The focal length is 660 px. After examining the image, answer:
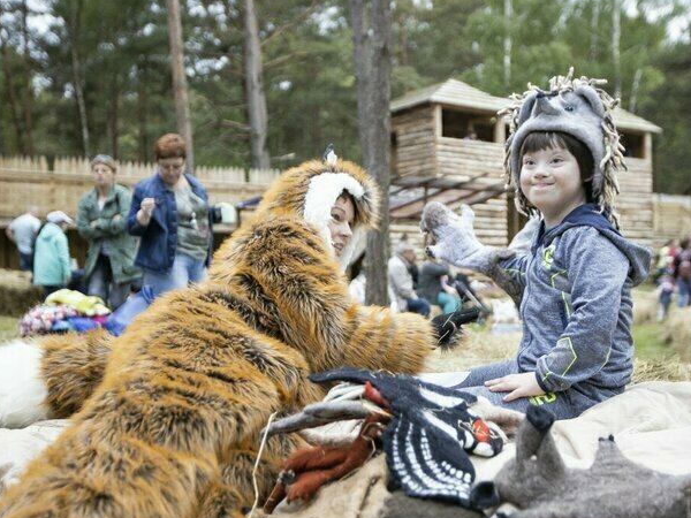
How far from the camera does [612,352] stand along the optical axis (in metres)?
2.48

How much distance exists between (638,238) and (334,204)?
21.5m

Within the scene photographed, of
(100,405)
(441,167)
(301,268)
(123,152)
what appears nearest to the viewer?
(100,405)

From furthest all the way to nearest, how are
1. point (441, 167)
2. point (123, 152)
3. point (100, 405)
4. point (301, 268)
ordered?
point (123, 152), point (441, 167), point (301, 268), point (100, 405)

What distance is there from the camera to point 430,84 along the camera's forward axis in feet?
79.4

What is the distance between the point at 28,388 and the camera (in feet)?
9.15

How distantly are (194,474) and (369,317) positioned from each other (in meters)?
0.99

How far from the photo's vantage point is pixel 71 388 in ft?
9.06

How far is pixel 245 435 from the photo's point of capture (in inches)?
74.5

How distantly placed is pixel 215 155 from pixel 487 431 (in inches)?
927

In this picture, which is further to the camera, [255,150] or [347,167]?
[255,150]

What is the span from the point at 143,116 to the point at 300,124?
20.9 feet

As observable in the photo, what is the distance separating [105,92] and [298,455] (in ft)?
90.8

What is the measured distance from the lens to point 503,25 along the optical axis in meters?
23.4

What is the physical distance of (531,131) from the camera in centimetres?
256

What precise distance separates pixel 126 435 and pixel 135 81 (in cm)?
2804

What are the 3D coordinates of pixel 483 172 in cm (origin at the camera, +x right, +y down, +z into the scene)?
(392, -247, 1854)

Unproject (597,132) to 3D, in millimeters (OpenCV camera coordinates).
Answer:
(982, -492, 2524)

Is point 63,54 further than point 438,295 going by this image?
Yes

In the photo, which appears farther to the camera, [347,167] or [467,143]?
[467,143]

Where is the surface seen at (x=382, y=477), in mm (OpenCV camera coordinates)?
(104, 603, 1792)

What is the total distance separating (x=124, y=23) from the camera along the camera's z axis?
24684 millimetres

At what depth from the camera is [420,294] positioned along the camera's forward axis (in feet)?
33.7
